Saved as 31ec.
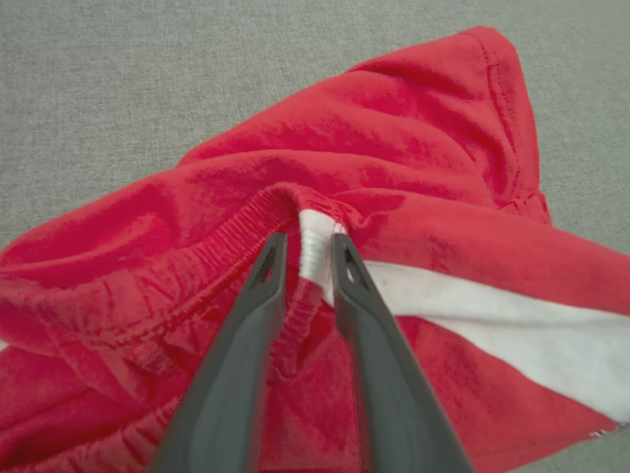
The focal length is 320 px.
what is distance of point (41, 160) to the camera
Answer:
11.9 cm
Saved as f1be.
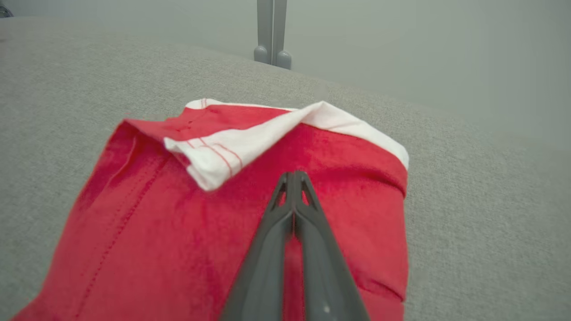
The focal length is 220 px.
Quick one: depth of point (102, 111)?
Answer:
19.7 cm
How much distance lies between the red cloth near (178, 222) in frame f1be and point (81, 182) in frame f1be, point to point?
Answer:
11.3 cm
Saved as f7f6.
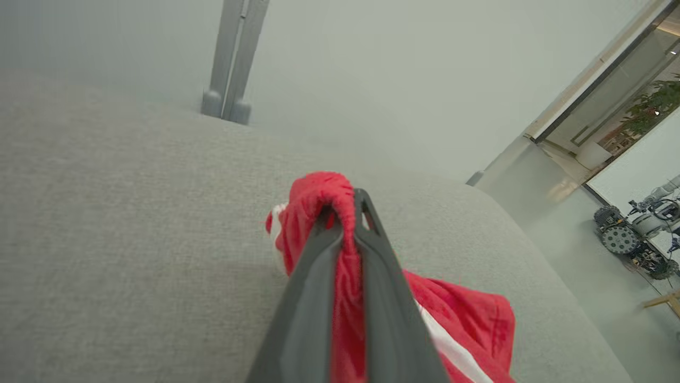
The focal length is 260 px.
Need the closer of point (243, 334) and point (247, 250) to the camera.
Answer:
Point (243, 334)
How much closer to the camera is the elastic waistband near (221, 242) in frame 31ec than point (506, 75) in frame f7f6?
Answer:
61.1 cm
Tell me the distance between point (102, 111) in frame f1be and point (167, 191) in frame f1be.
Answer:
16.0 cm
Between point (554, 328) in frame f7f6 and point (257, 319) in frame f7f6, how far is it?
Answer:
39.1 cm
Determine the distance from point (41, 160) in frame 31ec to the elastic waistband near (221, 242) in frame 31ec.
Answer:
8.2 cm
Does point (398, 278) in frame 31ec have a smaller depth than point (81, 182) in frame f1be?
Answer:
Yes
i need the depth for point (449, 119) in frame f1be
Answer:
26.3 cm
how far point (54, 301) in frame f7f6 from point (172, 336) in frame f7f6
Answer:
6.7 cm
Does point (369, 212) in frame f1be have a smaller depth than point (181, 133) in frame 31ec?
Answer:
Yes
